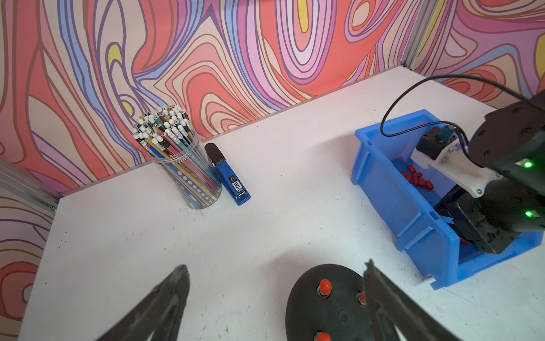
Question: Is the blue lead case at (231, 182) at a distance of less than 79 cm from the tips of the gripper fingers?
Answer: Yes

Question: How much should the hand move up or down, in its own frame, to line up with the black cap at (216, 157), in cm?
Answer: It's 8.5 cm down.

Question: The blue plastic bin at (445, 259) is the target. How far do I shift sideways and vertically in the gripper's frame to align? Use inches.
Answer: Move 8.5 in right and 4.6 in down.

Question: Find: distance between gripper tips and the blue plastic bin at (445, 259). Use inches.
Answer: Estimated at 10.5 in.

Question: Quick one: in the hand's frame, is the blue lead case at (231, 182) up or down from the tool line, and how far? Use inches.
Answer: It's 4.7 in down in the gripper's frame.

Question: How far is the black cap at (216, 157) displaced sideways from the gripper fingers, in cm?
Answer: Close to 12.7 cm left.

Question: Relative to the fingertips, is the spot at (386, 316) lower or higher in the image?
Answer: In the image, the spot at (386, 316) appears lower than the fingertips.

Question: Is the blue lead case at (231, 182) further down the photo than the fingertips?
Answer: No.

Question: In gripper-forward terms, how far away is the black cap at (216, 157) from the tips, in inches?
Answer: Close to 12.9 in.

